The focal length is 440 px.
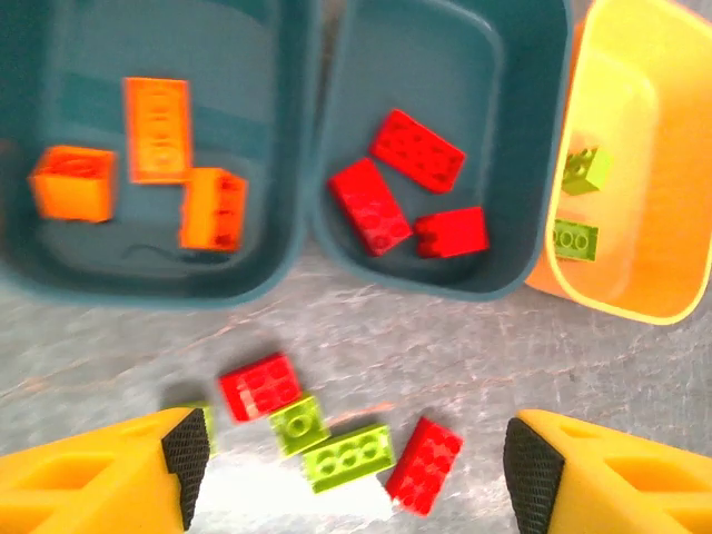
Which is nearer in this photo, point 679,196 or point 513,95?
point 513,95

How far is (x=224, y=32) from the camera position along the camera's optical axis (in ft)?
0.971

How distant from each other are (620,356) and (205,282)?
0.374m

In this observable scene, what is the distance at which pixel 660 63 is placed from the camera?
385mm

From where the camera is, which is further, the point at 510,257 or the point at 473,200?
the point at 473,200

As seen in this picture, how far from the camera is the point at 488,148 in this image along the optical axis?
355mm

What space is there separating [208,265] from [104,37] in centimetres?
15.7

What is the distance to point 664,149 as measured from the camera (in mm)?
399

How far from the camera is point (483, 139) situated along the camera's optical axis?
35.6 cm

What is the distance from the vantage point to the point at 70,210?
252 millimetres

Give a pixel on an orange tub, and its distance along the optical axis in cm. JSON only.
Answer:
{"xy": [651, 277], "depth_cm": 38.3}

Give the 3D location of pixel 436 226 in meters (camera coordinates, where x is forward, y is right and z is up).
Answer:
(0.310, 0.061, 0.029)

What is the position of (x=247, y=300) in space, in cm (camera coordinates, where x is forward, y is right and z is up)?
(23.8, -5.6, -1.8)

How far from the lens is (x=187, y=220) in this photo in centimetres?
26.3

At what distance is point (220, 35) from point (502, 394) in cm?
34.8

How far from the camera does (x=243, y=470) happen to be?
301 millimetres

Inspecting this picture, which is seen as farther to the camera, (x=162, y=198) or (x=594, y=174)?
(x=594, y=174)

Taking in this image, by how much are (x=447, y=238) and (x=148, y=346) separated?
21.5 cm
